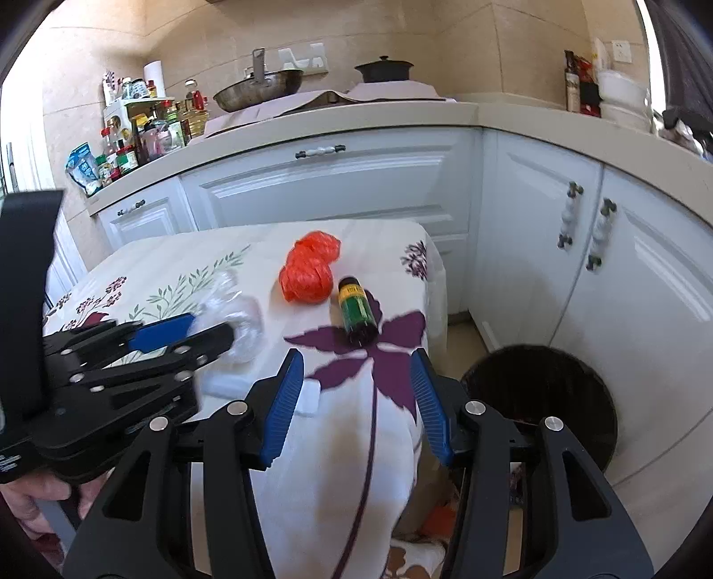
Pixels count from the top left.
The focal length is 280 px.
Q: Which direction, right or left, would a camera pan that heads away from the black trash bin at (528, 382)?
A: Left.
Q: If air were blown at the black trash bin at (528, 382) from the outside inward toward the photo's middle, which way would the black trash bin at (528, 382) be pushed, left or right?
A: Left.
